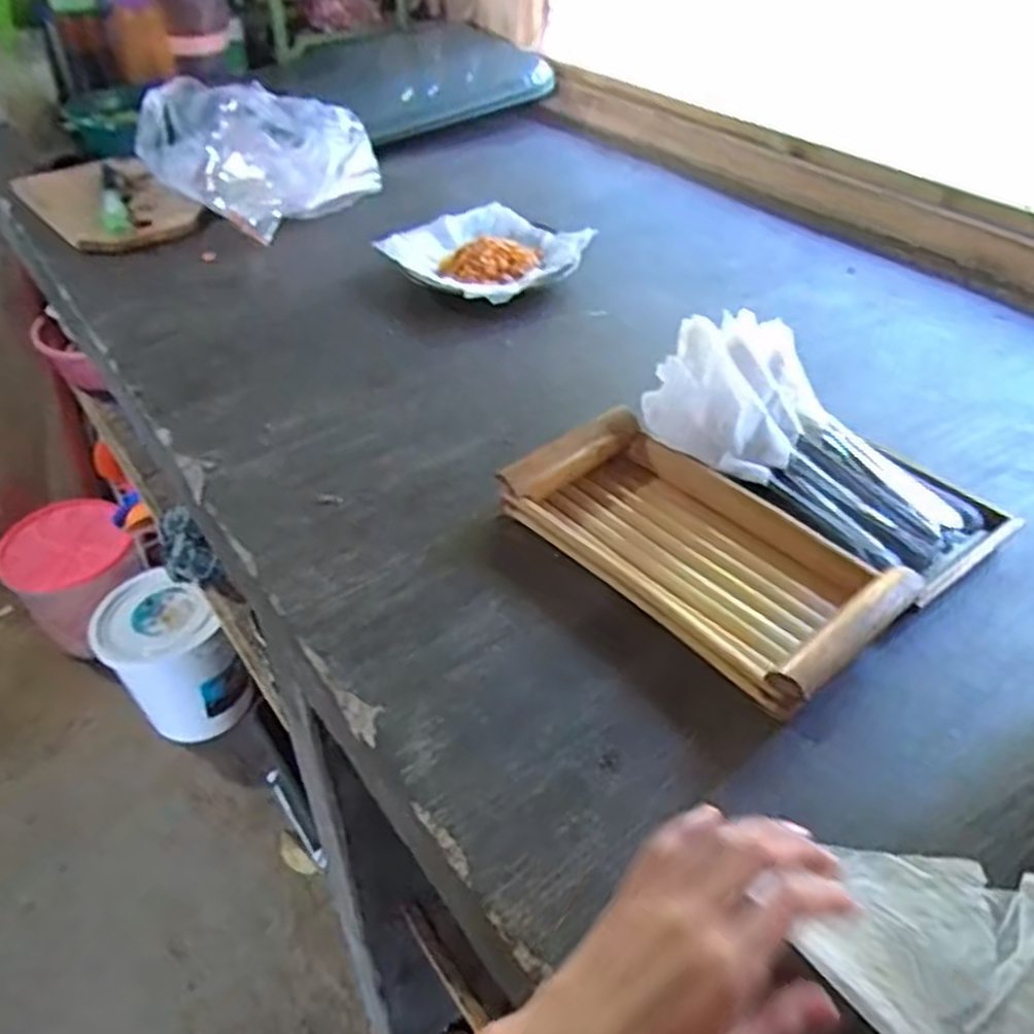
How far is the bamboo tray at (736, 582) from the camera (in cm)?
53.8
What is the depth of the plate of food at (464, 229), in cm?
86.7
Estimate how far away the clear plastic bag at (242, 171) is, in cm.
99.9
